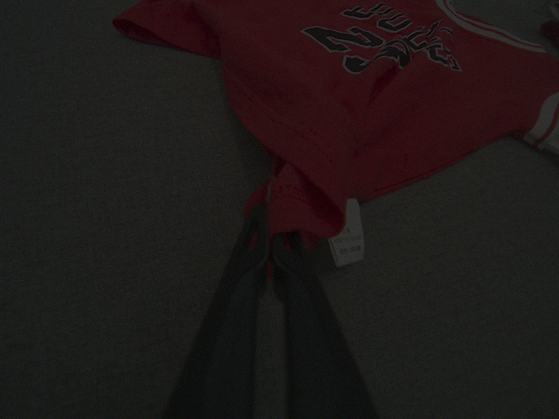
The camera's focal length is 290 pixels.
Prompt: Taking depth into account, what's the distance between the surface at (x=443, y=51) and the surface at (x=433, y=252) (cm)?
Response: 18.4 cm

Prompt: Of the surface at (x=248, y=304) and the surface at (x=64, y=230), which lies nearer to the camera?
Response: the surface at (x=248, y=304)

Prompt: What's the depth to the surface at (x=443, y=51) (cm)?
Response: 24.1 cm

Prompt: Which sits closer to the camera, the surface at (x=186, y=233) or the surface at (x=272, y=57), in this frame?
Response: the surface at (x=186, y=233)

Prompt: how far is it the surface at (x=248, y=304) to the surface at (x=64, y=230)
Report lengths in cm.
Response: 11.0 cm

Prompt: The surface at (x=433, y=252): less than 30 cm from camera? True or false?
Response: true

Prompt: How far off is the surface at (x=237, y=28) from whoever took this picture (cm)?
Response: 18.5 cm

